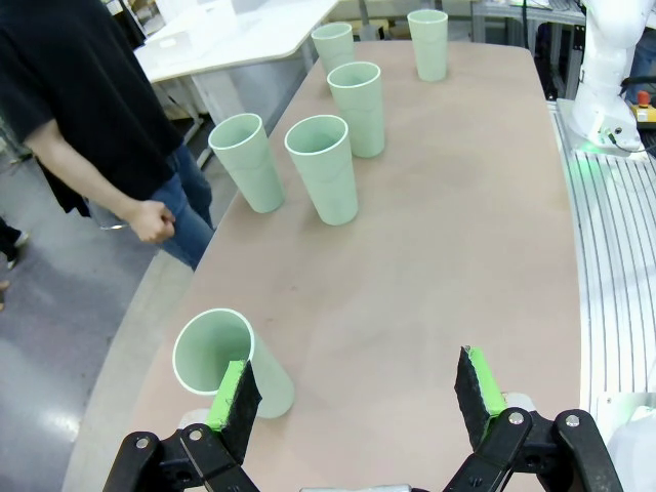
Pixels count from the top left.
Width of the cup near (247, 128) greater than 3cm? yes
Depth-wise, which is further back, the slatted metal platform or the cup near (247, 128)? the slatted metal platform
